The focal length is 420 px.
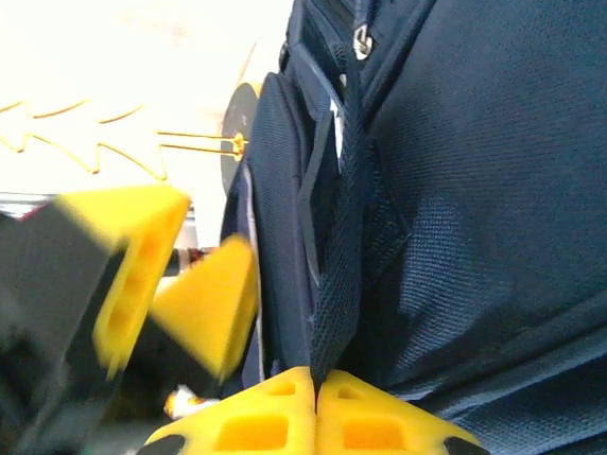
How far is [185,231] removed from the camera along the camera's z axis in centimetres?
84.0

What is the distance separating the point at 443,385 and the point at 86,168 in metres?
0.414

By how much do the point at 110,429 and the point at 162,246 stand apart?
0.063 metres

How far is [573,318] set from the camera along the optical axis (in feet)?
0.276

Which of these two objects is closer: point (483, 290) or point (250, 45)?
point (483, 290)

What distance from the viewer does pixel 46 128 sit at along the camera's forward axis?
43.1 cm

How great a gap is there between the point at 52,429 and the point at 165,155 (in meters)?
0.390

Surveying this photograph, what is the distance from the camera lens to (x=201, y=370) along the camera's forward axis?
191mm

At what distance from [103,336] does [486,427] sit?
4.26 inches

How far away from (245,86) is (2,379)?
1.410 ft

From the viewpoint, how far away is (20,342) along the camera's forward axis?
0.123m

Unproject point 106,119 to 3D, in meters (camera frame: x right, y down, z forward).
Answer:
(-0.225, -0.124, 0.482)

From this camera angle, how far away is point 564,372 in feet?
0.290

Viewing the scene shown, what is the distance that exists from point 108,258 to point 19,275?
0.100 feet

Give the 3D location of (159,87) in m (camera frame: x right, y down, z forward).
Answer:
(-0.192, -0.187, 0.563)

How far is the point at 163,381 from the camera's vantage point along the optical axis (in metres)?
0.194

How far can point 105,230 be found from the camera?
122mm

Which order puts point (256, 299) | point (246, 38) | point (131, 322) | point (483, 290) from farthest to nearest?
point (246, 38) > point (256, 299) > point (131, 322) > point (483, 290)

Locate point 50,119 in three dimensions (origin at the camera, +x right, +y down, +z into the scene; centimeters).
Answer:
(-26.6, -11.4, 44.4)

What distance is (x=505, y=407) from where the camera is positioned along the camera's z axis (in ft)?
0.330

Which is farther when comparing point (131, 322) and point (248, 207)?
point (248, 207)

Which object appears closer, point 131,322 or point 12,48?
point 131,322

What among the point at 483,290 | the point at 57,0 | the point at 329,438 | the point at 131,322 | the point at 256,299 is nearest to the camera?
the point at 329,438
